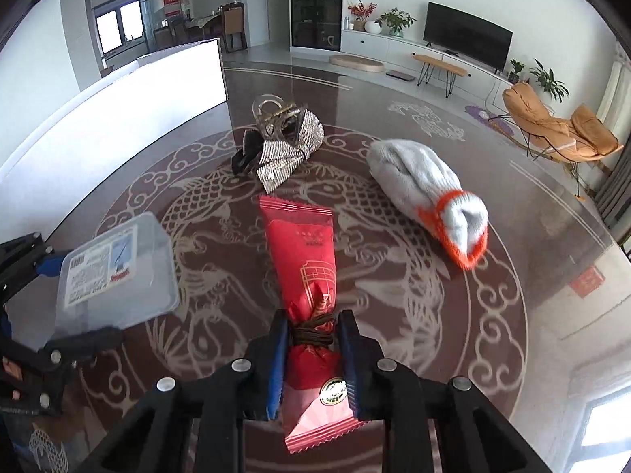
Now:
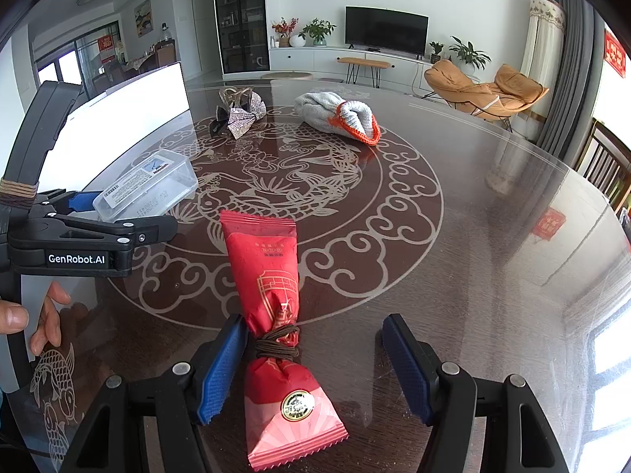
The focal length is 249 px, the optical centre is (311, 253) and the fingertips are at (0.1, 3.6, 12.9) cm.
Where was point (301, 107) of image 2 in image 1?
[379, 164]
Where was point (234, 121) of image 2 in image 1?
[269, 161]
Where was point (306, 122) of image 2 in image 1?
[380, 186]
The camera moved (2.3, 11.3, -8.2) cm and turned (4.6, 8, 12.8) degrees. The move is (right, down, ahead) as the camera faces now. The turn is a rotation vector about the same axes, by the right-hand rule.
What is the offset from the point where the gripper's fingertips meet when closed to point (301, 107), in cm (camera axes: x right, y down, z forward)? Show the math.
Same point in image 1: (379, 164)
Lens distortion: too large to triangulate
Estimated depth ≈ 24.7 cm
Right of the camera ≈ -1.1 cm
Down from the camera ≈ -16.7 cm
Offset = (right, down, depth) − fingertips = (-1.1, -16.7, 24.7) − (0.1, 3.6, 12.9) = (-1.2, -20.3, 11.8) cm
Would closing now pinch that exact spot? no
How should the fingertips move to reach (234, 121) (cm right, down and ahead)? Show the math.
Same point in image 1: (269, 161)
Lens distortion: too large to triangulate
Estimated depth ≈ 24.7 cm
Right of the camera ≈ -8.8 cm
Down from the camera ≈ -15.2 cm
Offset = (right, down, depth) − fingertips = (-8.8, -15.2, 24.7) − (0.1, 3.6, 12.9) = (-8.9, -18.8, 11.8) cm
Would closing now pinch that exact spot? no
